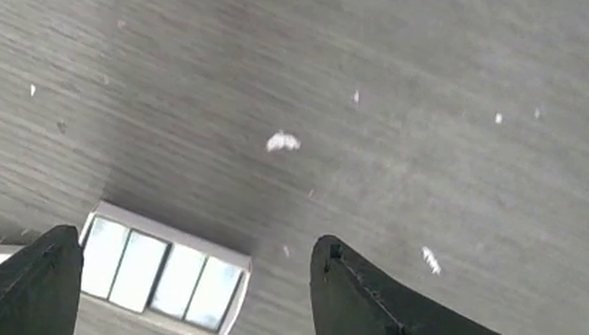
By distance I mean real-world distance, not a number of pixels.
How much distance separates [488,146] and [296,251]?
0.07 m

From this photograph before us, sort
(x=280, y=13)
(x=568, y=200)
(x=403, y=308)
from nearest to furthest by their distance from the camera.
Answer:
1. (x=403, y=308)
2. (x=280, y=13)
3. (x=568, y=200)

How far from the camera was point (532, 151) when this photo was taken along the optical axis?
0.21 meters

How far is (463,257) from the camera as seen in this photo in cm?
21.5

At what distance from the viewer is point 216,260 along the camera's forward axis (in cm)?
20.4

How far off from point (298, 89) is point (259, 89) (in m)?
0.01

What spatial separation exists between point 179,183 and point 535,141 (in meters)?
0.11

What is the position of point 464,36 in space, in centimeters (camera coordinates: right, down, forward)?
(5.1, -4.0, 19.7)

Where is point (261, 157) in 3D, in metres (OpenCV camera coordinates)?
(-0.012, -0.003, 0.202)

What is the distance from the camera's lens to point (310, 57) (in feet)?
0.64

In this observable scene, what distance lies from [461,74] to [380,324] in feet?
0.41

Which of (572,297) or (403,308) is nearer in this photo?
(403,308)

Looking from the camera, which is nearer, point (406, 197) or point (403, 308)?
point (403, 308)

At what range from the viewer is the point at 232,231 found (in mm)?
208

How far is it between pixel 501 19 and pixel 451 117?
3.2 centimetres

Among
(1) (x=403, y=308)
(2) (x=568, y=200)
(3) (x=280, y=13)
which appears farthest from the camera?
(2) (x=568, y=200)

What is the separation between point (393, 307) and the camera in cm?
9.8

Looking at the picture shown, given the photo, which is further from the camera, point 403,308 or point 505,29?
point 505,29

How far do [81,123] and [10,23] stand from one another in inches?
1.52

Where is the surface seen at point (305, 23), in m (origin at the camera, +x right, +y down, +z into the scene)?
(0.003, -0.044, 0.193)

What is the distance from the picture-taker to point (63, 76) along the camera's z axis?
7.54 inches

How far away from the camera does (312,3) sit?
7.55 inches

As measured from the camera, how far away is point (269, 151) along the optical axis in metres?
0.20
